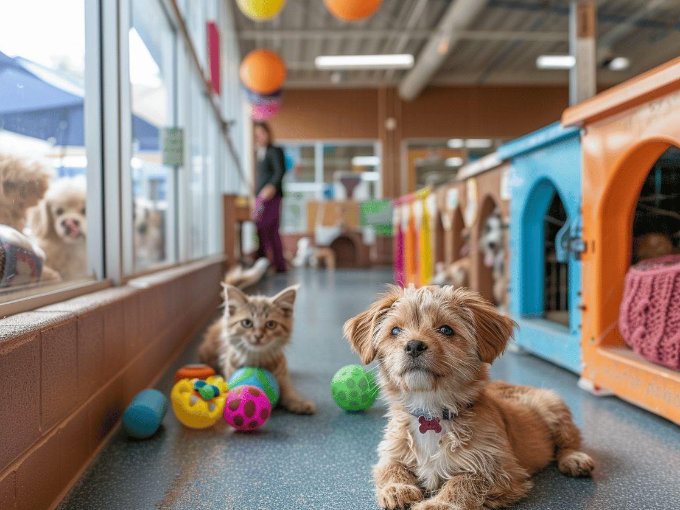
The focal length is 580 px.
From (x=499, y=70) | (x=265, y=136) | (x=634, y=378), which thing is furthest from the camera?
(x=499, y=70)

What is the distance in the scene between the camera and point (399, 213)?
8.07m

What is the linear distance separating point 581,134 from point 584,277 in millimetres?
602

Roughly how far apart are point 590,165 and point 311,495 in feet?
5.67

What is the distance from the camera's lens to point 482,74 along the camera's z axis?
548 inches

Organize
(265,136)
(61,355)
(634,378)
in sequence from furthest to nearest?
(265,136) → (634,378) → (61,355)

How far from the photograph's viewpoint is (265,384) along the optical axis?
2.04 meters

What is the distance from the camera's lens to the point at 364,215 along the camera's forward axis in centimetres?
1136

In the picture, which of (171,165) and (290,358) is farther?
(171,165)

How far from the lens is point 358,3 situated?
16.0 ft

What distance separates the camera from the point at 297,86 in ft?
46.7

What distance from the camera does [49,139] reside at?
203cm

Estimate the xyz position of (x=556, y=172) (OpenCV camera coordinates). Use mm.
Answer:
(1018, -388, 2715)

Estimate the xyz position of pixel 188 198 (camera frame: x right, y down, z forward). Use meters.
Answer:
(-1.11, -0.41, 4.20)

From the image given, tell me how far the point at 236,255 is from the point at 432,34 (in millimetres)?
5906

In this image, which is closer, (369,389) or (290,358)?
(369,389)

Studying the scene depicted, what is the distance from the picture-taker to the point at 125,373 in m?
2.02

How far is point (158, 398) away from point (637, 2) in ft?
34.2

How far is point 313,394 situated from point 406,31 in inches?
372

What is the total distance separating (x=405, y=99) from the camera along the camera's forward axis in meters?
14.2

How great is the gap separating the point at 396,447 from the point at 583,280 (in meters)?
1.38

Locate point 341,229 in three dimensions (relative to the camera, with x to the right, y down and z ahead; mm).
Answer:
(22, -504, 11222)

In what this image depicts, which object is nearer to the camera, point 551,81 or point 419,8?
point 419,8
